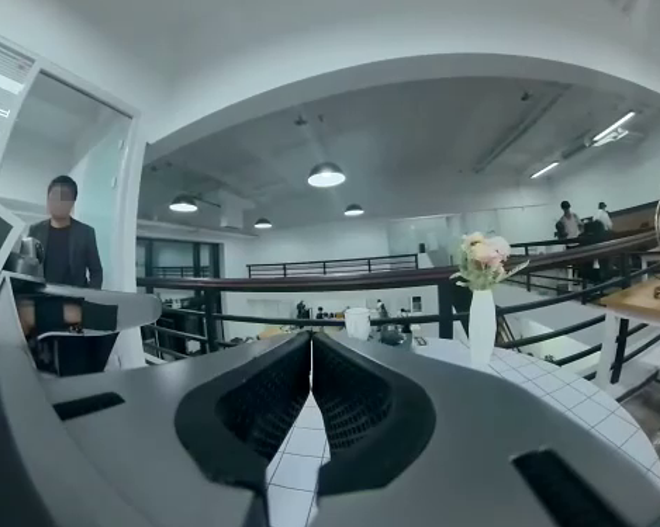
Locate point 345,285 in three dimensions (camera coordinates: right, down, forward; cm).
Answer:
(7.3, 10.7, 101.0)

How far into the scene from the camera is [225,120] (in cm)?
120.1

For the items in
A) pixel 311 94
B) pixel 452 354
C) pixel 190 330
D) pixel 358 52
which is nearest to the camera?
pixel 452 354

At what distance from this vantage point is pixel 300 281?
1066mm

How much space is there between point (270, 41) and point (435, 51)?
1177 mm

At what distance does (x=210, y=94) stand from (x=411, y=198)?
5.457 meters

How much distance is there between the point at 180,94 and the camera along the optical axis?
48.43 inches

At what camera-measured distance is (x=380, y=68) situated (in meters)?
0.892

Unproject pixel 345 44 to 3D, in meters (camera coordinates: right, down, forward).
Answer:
(0.123, -1.325, 0.895)

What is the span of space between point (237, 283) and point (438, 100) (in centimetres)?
358.3

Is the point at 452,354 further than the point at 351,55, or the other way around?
the point at 351,55

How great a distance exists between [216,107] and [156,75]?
3.426 ft

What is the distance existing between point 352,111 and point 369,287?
291.6cm

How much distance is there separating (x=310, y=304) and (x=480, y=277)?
285.17 inches

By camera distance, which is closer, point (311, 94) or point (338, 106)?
point (311, 94)

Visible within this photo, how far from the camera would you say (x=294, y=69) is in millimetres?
968

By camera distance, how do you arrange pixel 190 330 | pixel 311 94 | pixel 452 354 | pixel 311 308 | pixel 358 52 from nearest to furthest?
pixel 452 354, pixel 358 52, pixel 311 94, pixel 190 330, pixel 311 308

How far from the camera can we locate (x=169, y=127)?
3.994ft

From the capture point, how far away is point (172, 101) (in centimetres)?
125.1

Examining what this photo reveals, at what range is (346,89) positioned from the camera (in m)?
1.051

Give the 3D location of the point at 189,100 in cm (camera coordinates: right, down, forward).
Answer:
(-113.0, -128.6, 119.0)

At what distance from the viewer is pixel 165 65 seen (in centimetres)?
116.9

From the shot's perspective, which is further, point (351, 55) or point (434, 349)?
point (351, 55)
